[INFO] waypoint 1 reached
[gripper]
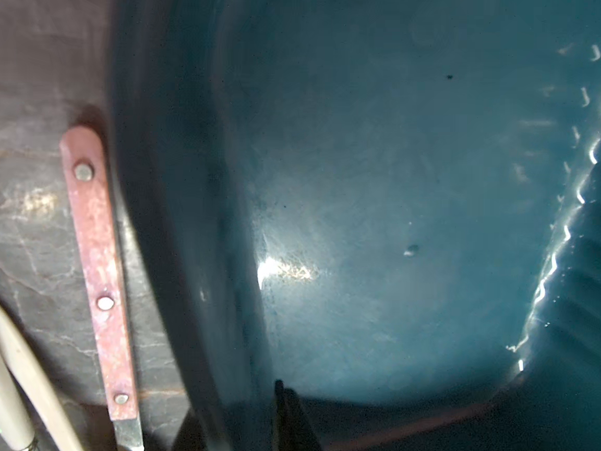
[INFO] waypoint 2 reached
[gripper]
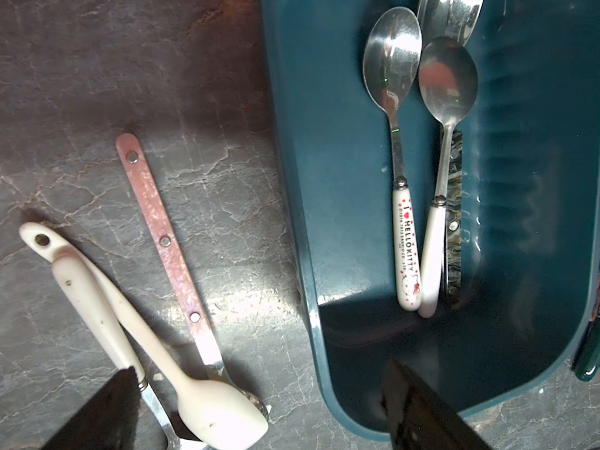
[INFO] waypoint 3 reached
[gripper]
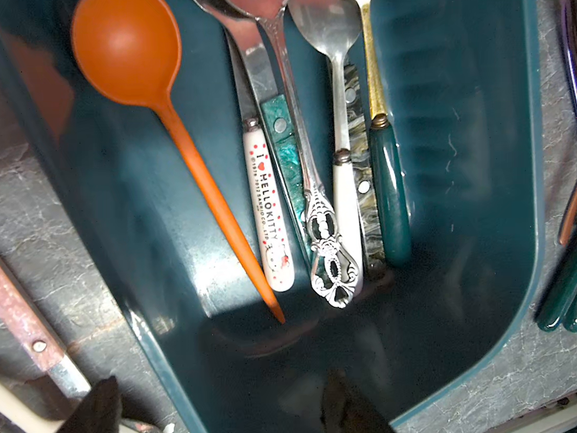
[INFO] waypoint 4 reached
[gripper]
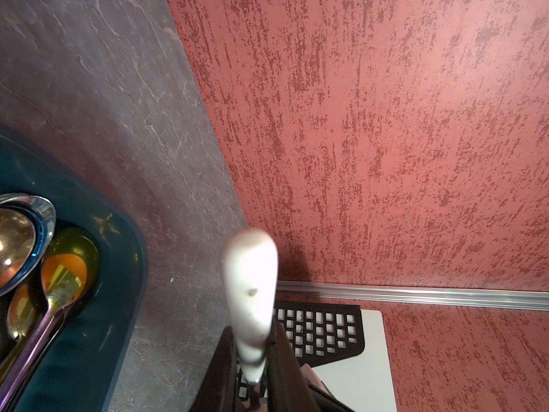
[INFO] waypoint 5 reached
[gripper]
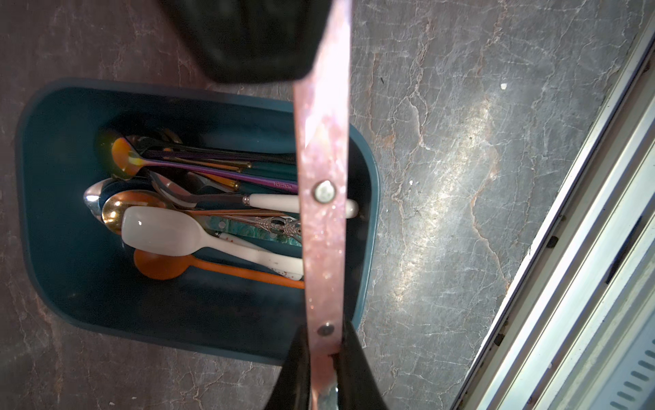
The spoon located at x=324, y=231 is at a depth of 6cm.
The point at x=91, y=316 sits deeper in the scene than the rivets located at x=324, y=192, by 12cm.
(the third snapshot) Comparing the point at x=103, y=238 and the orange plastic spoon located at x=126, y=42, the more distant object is the orange plastic spoon located at x=126, y=42.
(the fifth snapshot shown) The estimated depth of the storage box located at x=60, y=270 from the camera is 18cm.
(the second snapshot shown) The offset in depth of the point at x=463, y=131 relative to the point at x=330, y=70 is 4cm.
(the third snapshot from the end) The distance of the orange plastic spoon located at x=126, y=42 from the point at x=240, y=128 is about 6cm.
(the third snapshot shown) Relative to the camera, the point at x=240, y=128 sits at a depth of 17cm.
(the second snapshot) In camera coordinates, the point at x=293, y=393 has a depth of 23cm.
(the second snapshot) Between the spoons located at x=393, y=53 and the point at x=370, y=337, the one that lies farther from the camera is the point at x=370, y=337.
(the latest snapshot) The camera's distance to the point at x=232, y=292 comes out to 22cm.
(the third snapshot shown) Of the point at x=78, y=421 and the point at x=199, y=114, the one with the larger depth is the point at x=199, y=114.
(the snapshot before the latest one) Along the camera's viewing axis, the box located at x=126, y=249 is 18cm out.
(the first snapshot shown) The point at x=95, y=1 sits 8cm from the camera.
